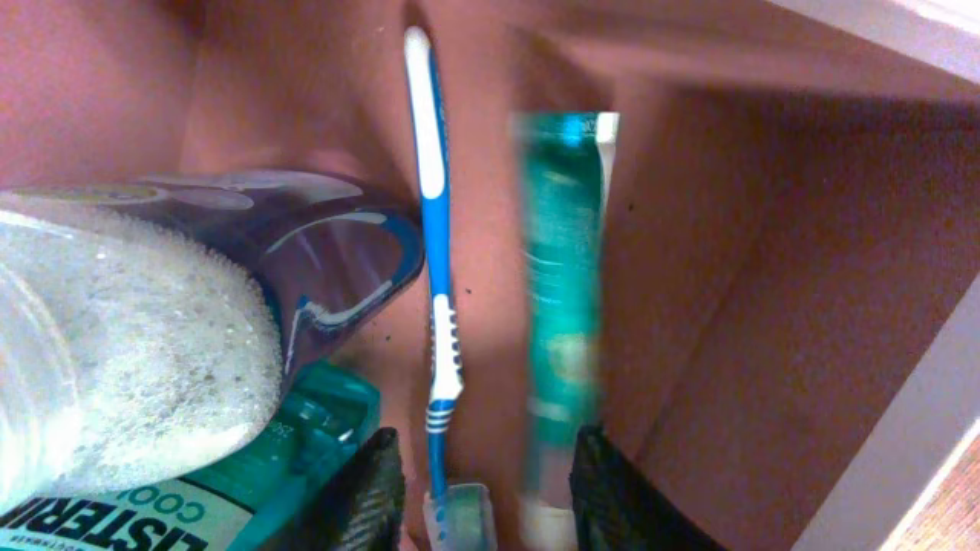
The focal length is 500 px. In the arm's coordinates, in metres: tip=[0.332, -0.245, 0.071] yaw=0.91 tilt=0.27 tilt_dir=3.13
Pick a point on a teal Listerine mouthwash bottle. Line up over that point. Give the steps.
Teal Listerine mouthwash bottle: at (225, 505)
Where the gripper would land: (526, 323)
Error right in the image ≈ -0.062 m
Error up in the image ≈ -0.024 m
Image right, in the arm's axes = (cos(yaw), sin(yaw)) = (cos(0.91), sin(0.91)) = (0.614, 0.790)
Image up, in the arm's axes = (-sin(yaw), cos(yaw)) = (-0.790, 0.614)
Move = error right × image right + error up × image up = -0.062 × (0.614, 0.790) + (-0.024) × (-0.790, 0.614) = (-0.019, -0.064) m
Target = tip + move = (0.332, -0.245) + (-0.019, -0.064) = (0.313, -0.309) m
Length of the move = √((-0.019)² + (-0.064)²) = 0.067 m
Lined up before moving (within 0.02 m)? 0.067 ≥ 0.02, so no
